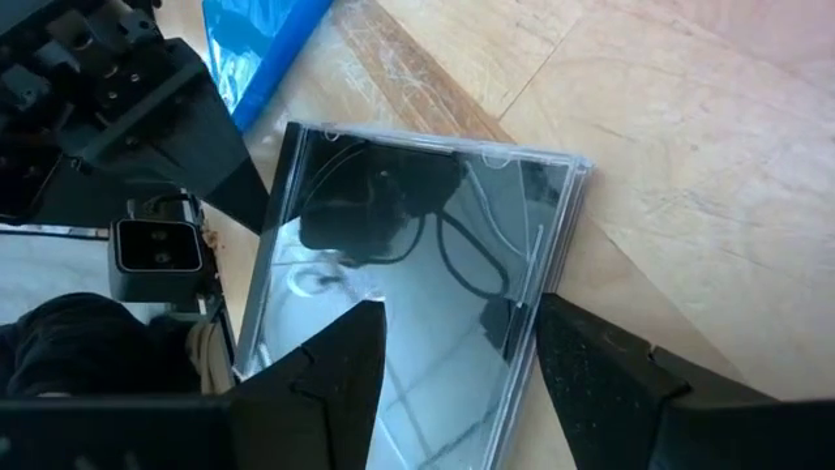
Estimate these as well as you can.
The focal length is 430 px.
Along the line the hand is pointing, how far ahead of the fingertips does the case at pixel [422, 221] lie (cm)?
3.8 centimetres

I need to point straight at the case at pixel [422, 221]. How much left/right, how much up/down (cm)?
1.0 centimetres left, 1.1 centimetres up

